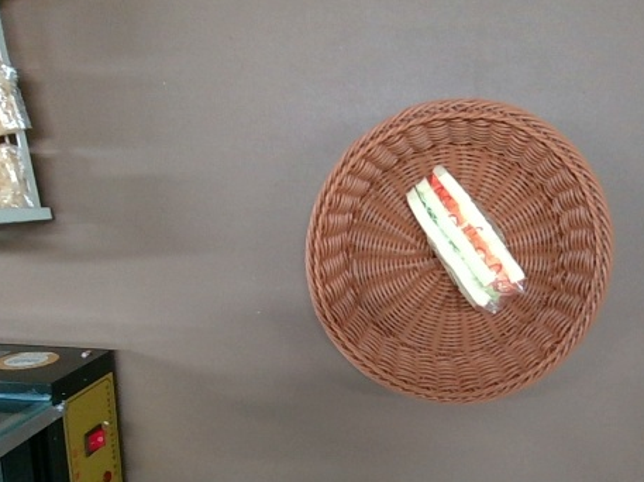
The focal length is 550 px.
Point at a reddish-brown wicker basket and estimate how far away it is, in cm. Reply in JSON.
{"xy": [391, 309], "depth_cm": 58.6}
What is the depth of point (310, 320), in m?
0.609
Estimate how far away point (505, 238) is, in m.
0.551
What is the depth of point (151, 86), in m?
0.560
